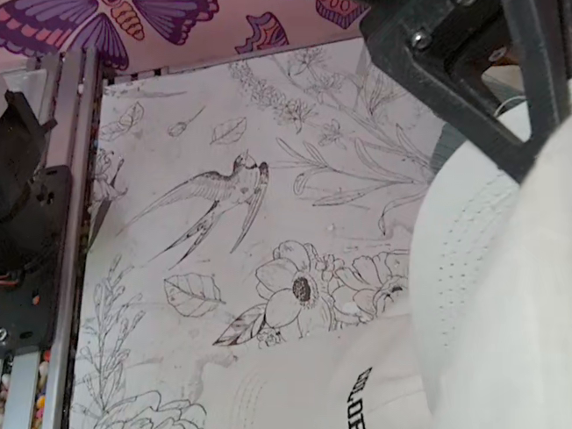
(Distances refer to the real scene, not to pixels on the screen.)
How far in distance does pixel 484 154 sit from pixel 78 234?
44.7cm

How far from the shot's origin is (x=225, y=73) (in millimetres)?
698

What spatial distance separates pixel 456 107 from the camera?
0.200 meters

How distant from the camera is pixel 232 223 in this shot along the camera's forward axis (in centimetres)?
54.5

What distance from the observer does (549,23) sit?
7.02 inches

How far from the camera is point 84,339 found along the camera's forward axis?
18.91 inches

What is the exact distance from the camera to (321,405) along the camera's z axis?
1.387 ft

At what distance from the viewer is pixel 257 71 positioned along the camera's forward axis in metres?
0.692

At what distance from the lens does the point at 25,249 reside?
0.500 metres

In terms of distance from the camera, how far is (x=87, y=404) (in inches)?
17.48

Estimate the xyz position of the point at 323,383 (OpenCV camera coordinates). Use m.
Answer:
(0.027, 0.114, 0.436)

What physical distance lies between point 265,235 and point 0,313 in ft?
0.759

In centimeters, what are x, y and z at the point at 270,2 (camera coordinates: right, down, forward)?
(-2.1, -25.6, 75.1)

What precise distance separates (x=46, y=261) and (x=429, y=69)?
0.421m

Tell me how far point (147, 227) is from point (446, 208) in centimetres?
38.5

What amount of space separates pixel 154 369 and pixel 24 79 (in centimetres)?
44.5

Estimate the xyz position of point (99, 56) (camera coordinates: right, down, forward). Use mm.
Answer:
(-245, -195, 764)
